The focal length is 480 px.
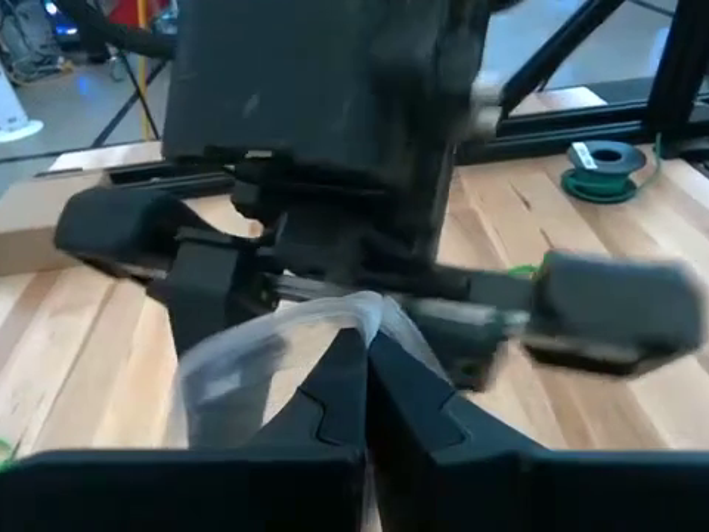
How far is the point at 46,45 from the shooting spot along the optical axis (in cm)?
356.5

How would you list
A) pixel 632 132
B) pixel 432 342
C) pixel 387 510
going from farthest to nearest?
1. pixel 632 132
2. pixel 432 342
3. pixel 387 510

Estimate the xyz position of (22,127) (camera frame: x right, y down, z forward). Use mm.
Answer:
(-2082, -868, 2853)

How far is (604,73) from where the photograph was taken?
8.375 ft

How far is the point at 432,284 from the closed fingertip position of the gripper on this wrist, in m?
0.037

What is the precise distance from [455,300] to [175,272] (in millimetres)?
83

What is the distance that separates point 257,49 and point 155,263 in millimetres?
80

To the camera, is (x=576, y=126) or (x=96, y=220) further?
(x=576, y=126)

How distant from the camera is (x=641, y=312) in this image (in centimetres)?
10.8

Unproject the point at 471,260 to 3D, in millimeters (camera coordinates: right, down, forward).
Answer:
(100, -4, 418)

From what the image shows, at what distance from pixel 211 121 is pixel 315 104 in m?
0.027

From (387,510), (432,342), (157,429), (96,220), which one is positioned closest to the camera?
(387,510)

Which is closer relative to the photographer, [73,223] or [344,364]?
[344,364]

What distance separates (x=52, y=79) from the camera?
12.125 feet

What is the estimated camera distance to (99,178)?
1.643ft

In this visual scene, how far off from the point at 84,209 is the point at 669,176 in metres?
0.533

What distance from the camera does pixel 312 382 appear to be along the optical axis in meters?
0.076

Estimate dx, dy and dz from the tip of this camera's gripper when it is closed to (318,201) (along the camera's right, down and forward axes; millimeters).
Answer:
(-13, -38, 26)

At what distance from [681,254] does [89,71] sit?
4436 millimetres

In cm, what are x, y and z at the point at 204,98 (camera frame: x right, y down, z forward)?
(-3.5, -3.9, 10.9)

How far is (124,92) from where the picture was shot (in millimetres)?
3266

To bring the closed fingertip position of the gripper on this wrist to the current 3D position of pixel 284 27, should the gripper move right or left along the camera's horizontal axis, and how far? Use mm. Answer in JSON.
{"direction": "left", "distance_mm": 18}

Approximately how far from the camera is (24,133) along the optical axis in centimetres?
282.8

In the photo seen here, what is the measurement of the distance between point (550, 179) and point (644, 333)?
0.439 meters

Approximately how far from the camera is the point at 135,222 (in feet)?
0.482

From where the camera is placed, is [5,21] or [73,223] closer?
[73,223]

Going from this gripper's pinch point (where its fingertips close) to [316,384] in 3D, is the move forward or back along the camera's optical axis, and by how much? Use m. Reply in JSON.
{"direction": "back", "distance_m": 0.035}
